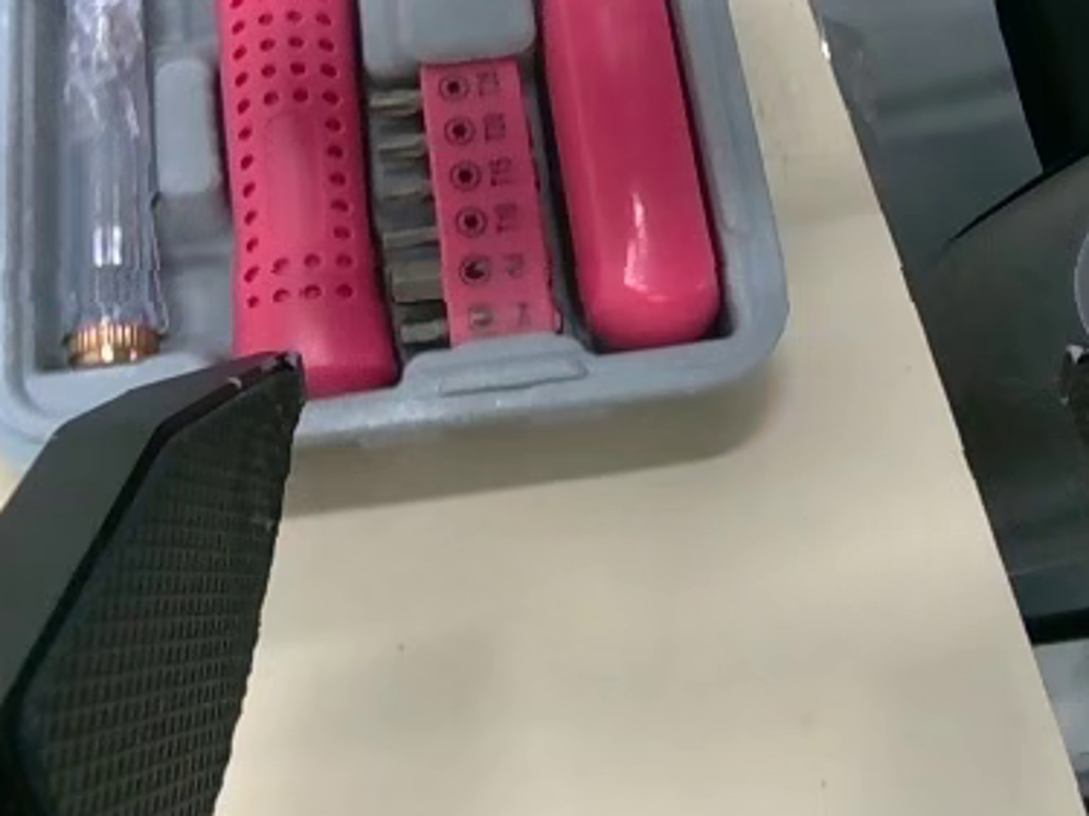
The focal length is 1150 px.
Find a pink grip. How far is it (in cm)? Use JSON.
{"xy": [306, 291], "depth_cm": 16.3}
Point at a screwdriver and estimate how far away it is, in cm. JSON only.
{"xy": [108, 169], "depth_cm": 17.0}
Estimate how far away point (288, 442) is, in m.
0.100
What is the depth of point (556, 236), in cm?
17.9
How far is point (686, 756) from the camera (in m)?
0.158
